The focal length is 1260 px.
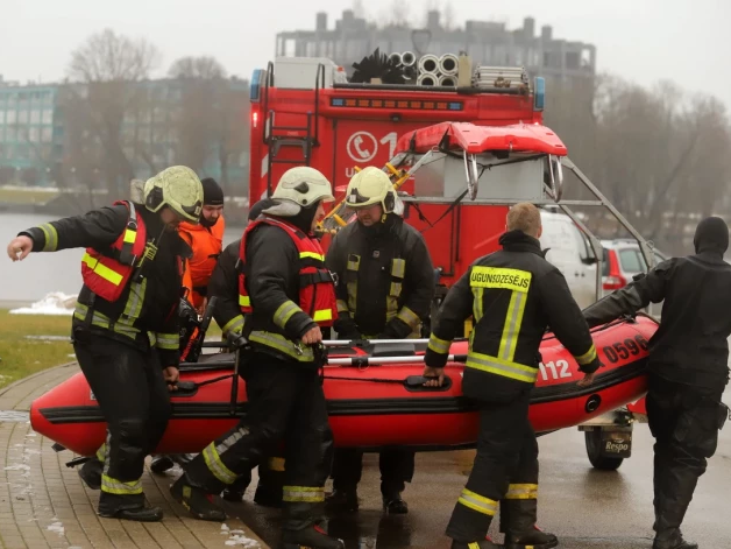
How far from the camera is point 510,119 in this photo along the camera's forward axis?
420 inches

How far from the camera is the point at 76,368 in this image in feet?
36.4

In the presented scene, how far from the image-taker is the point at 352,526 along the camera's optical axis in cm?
678

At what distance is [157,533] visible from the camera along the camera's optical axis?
5.77 metres

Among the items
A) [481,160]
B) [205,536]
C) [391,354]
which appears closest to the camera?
[205,536]

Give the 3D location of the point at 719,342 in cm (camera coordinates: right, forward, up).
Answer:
(179, 636, -34)

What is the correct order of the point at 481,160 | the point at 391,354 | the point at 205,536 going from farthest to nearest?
1. the point at 481,160
2. the point at 391,354
3. the point at 205,536

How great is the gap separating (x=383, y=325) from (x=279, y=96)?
3.95 metres

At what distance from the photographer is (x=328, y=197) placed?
6297mm

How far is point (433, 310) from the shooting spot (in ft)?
29.2

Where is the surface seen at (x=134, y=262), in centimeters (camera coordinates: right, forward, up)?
(-110, 600, 6)

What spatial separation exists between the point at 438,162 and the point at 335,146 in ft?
7.20

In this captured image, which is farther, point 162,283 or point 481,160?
point 481,160

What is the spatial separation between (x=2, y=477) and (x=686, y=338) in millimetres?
3611

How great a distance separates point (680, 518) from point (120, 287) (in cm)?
300

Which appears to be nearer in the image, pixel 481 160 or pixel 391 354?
pixel 391 354

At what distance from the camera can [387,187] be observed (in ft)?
23.0

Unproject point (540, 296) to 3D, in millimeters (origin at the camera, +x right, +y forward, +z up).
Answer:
(822, 5912, -104)

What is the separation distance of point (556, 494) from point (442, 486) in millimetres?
703

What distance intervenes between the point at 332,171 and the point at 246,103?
69.6 meters

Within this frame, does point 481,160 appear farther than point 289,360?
Yes

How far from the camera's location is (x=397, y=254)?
23.8 ft

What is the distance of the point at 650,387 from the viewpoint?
661cm
